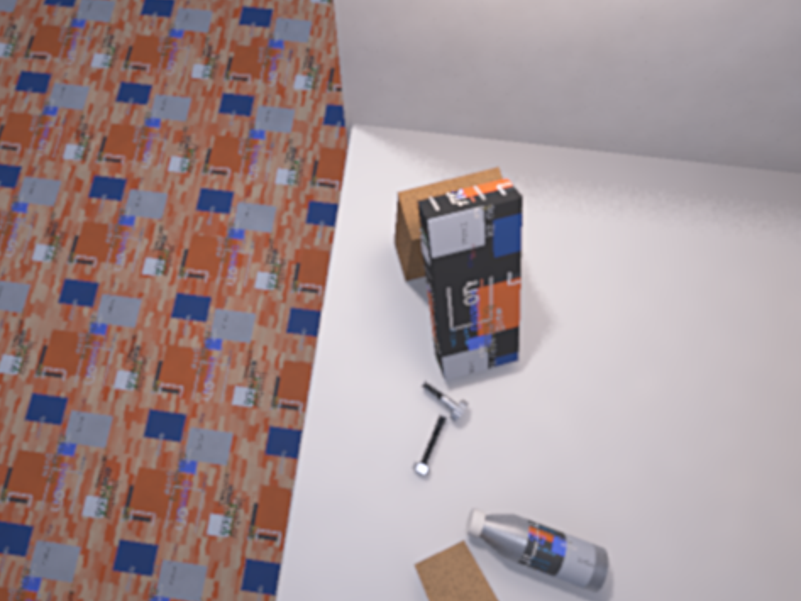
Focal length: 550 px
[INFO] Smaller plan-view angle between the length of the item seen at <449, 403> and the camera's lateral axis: 37 deg
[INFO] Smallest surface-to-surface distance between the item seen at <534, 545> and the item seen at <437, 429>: 6.2 cm
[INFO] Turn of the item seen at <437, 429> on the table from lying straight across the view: 66 deg
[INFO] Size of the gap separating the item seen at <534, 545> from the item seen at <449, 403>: 10.0 cm
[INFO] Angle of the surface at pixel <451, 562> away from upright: 31 deg
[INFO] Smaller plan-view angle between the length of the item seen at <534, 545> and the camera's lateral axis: 19 deg
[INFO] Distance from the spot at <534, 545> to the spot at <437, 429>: 16.4 cm
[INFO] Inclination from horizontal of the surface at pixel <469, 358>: 55 deg
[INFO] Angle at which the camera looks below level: 74 deg
